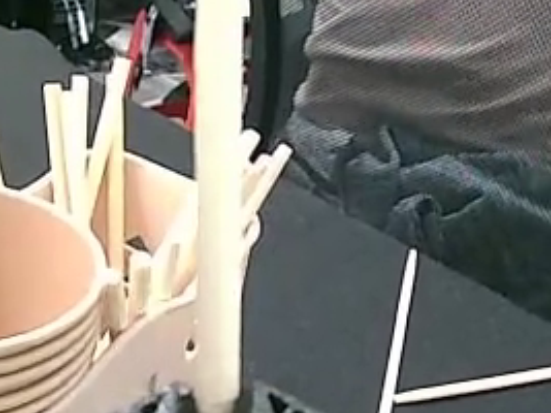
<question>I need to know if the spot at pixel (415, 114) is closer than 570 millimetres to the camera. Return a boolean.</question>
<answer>False</answer>
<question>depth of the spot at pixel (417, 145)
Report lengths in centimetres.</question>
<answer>Around 91.0 centimetres</answer>
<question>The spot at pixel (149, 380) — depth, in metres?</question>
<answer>Around 0.269 metres</answer>
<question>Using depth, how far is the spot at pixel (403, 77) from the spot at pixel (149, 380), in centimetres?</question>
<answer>Around 65.4 centimetres</answer>
